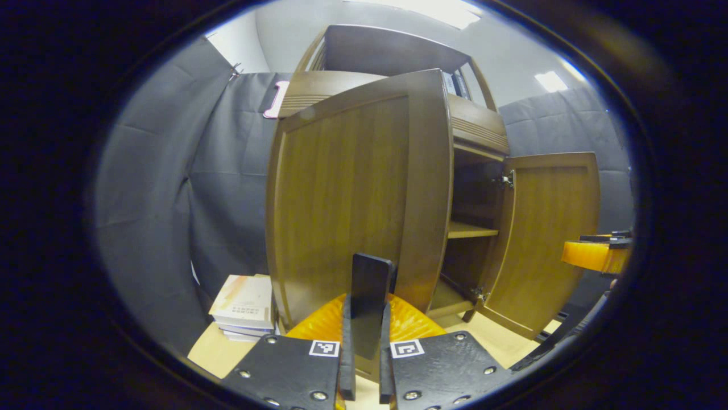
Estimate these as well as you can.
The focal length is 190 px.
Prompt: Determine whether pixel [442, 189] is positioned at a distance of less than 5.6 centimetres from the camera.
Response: no

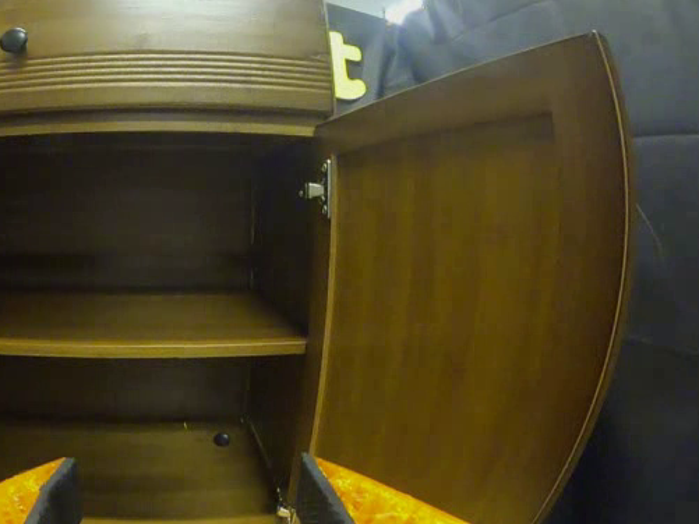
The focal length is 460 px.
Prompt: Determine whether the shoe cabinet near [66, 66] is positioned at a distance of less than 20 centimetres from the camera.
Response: no

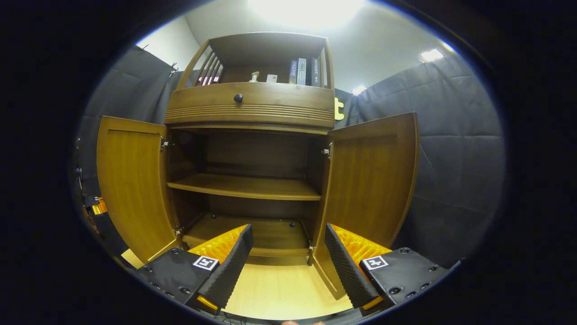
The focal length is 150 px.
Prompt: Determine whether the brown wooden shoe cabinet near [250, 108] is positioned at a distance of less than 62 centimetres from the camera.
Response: yes

